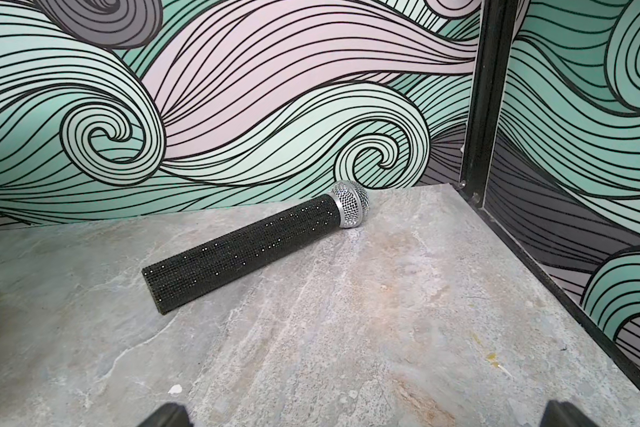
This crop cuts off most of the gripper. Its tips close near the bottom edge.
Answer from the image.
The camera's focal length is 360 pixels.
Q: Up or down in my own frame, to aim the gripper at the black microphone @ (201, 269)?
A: down
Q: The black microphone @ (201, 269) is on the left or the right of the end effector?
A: left
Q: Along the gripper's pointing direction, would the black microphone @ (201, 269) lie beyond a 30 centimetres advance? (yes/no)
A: no
